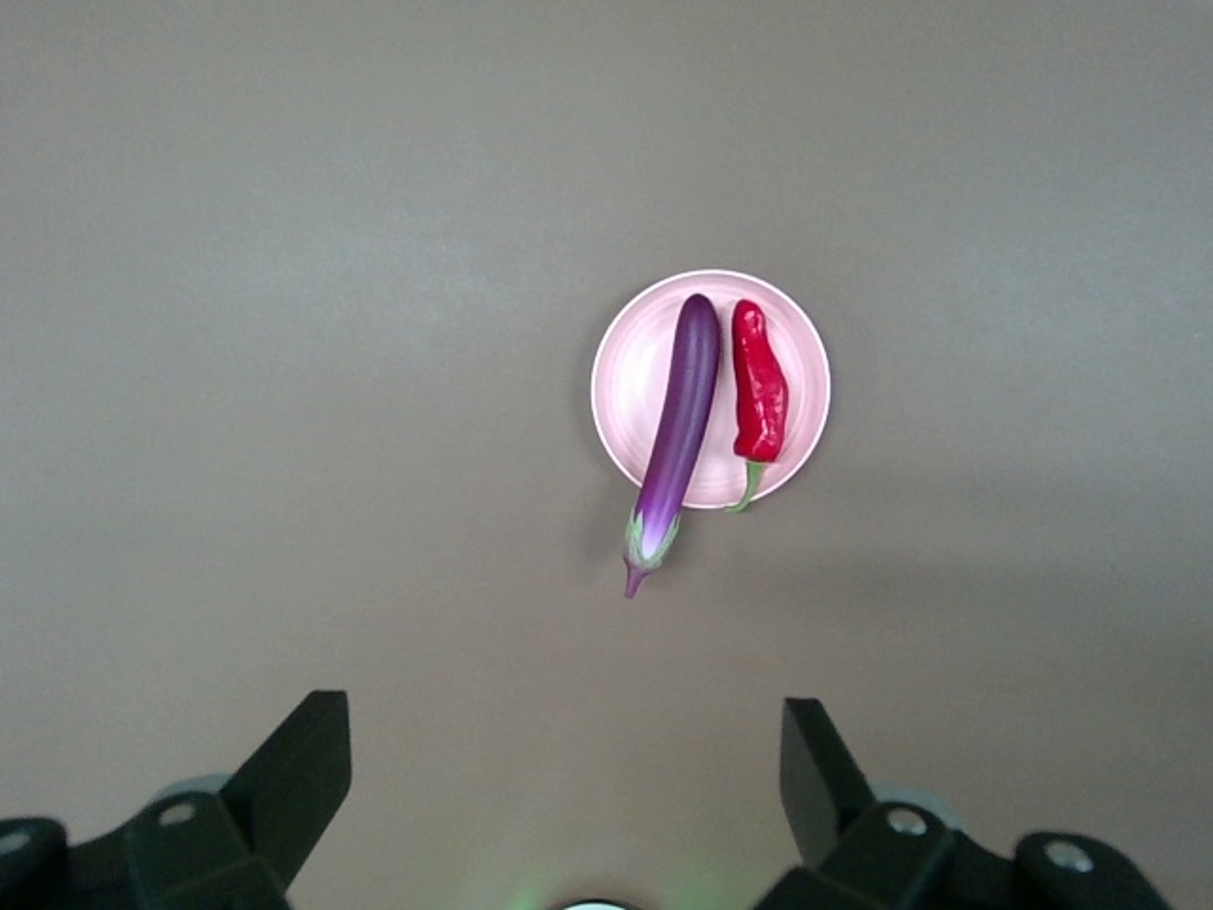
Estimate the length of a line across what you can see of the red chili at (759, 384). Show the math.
Real size ≈ 14.9 cm
Edges: (757, 490), (761, 310)
Size in pixels = sqrt((761 - 757)^2 + (490 - 310)^2) = 180 px
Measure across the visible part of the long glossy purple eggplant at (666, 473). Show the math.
Real size ≈ 24.1 cm
Edges: (638, 589), (709, 302)
Size in pixels = sqrt((709 - 638)^2 + (589 - 302)^2) = 296 px
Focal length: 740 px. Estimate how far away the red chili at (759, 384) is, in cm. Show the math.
Depth = focal length * real size / size in pixels = 740 * 14.9 / 180 = 61.3 cm
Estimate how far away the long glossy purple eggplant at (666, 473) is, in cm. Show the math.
Depth = focal length * real size / size in pixels = 740 * 24.1 / 296 = 60.2 cm
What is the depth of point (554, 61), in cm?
60.7
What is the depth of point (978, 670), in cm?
65.5
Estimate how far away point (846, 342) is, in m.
0.625
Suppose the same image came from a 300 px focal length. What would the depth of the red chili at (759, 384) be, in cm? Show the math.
Depth = focal length * real size / size in pixels = 300 * 14.9 / 180 = 24.8 cm
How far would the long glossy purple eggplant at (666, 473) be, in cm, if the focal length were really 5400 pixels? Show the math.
Depth = focal length * real size / size in pixels = 5400 * 24.1 / 296 = 439.7 cm
